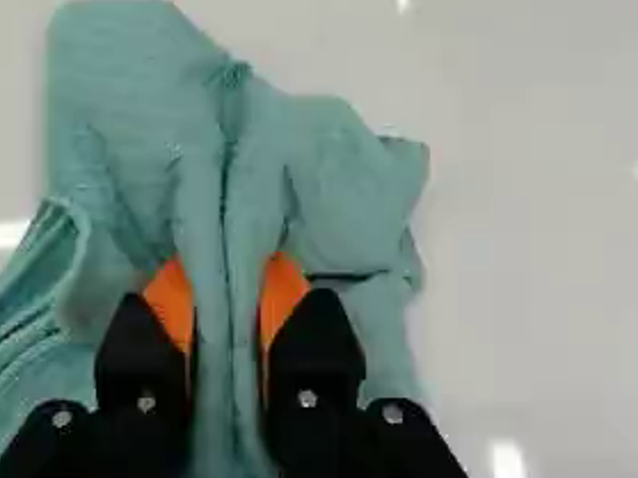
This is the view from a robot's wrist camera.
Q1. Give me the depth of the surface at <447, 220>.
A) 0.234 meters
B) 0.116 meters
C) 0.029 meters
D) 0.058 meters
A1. A

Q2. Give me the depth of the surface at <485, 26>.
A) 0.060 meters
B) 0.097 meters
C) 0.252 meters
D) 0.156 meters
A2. C

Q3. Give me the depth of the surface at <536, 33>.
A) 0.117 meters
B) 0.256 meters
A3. B

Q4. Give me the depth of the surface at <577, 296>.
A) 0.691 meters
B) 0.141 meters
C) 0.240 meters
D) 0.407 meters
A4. C

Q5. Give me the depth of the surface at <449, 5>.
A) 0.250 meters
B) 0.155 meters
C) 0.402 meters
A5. A

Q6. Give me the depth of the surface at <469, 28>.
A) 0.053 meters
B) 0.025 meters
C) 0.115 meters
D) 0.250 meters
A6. D

